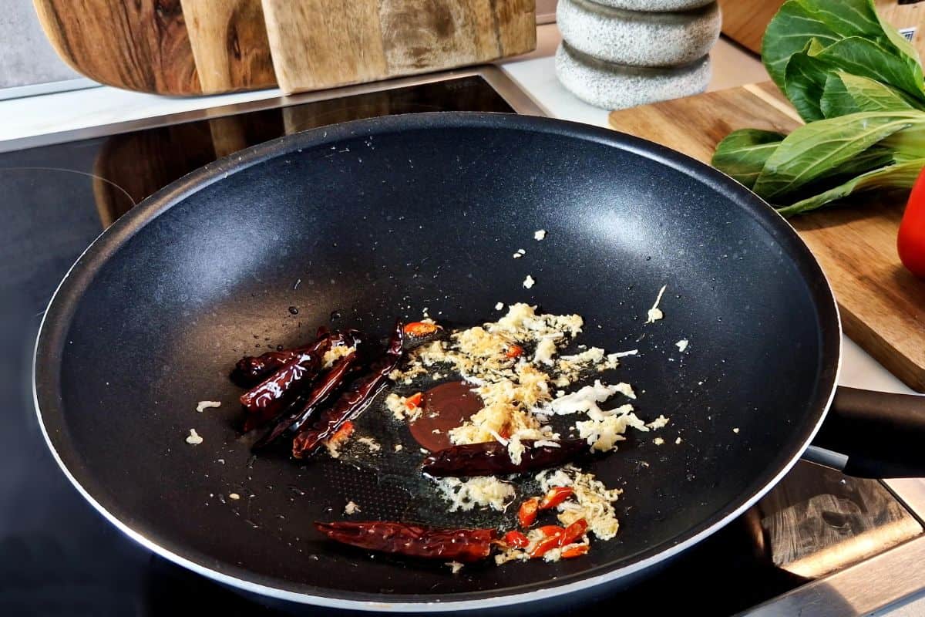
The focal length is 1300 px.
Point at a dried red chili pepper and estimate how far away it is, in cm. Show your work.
Position in the image: (412, 539)
Endpoints: (318, 530), (490, 547)
Span in pixels = √((490 − 318)² + (547 − 530)²) = 173 px
Actual span ≈ 6.4 cm
Depth = focal length × actual span ÷ span in pixels = 1300 × 6.4 ÷ 173 = 48.1 cm
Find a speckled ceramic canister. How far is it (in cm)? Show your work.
Position in the image: (626, 80)
Endpoints: (556, 75), (706, 84)
Span in pixels = √((706 − 556)² + (84 − 75)²) = 150 px
Actual span ≈ 8.5 cm
Depth = focal length × actual span ÷ span in pixels = 1300 × 8.5 ÷ 150 = 73.7 cm
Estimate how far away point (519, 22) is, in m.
0.796
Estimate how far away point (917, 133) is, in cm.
62.5
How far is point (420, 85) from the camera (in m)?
0.788
